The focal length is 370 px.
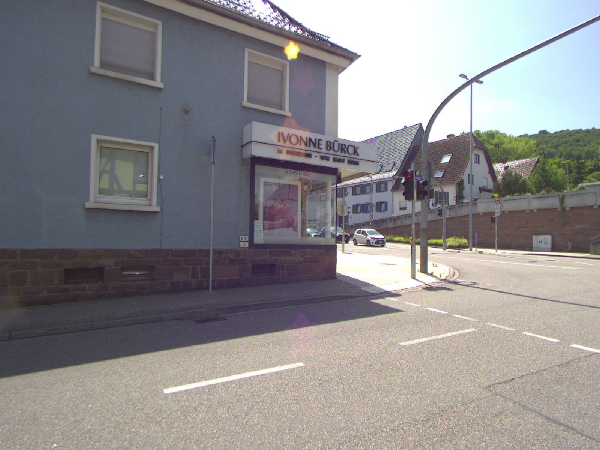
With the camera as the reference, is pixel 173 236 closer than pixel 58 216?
No

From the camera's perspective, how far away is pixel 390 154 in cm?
5601

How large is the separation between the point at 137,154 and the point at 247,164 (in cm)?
254

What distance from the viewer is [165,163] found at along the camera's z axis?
27.9ft

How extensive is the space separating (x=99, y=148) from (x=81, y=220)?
1.54 m

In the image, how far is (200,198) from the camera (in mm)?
8901

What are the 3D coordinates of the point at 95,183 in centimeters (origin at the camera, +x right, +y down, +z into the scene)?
(-433, -83, 797)

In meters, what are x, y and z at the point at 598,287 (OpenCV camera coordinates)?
(7.57, 1.53, 9.13)

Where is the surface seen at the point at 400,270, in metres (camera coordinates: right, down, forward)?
(3.38, 1.48, 12.26)

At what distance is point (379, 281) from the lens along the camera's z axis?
10.1 meters

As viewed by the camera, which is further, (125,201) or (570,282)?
(570,282)

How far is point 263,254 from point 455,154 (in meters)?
43.2

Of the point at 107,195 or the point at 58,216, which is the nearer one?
the point at 58,216

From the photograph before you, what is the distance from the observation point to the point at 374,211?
5504 cm

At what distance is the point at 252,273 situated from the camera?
31.4ft

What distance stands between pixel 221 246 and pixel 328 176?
3.80 meters

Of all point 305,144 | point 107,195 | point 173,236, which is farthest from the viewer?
point 305,144

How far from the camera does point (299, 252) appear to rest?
10.2 m

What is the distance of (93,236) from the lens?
7745 millimetres

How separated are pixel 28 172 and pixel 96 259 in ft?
6.56

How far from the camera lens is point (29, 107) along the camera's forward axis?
7258 millimetres

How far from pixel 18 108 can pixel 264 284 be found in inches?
241

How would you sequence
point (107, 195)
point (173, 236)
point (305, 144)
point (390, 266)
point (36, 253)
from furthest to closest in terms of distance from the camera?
point (390, 266), point (305, 144), point (173, 236), point (107, 195), point (36, 253)
